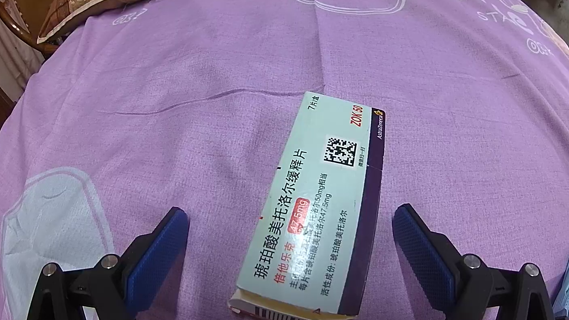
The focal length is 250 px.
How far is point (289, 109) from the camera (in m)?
0.142
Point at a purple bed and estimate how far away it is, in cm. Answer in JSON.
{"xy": [210, 89], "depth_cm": 15.4}
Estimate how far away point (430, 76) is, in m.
0.161
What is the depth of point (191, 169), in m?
0.121
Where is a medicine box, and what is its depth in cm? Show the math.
Location: (318, 210)
Edge pixels: (265, 199), (376, 229)
Span in pixels = √((376 − 265)² + (229 − 199)²) = 115 px
Physical span ≈ 4.2 cm
Distance from the camera = focal length × physical span ÷ span in pixels = 250 × 4.2 ÷ 115 = 9.1 cm
